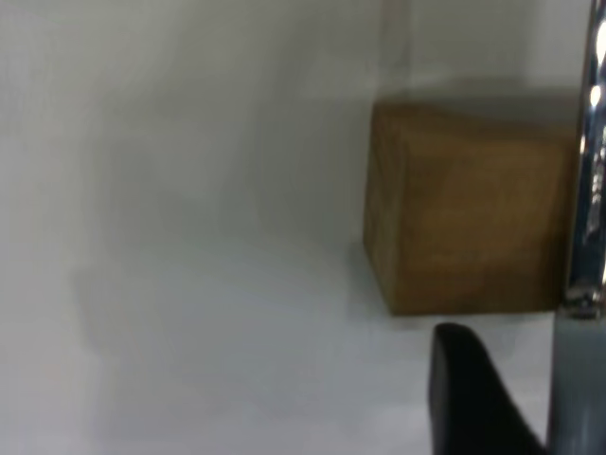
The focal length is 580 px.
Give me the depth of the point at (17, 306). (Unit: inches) 5.4 in.
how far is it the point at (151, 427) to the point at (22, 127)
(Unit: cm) 8.0 cm.
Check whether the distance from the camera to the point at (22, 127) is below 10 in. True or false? True.
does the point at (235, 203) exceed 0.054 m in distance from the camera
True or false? True.
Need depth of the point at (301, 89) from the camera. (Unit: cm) 12.2 cm.
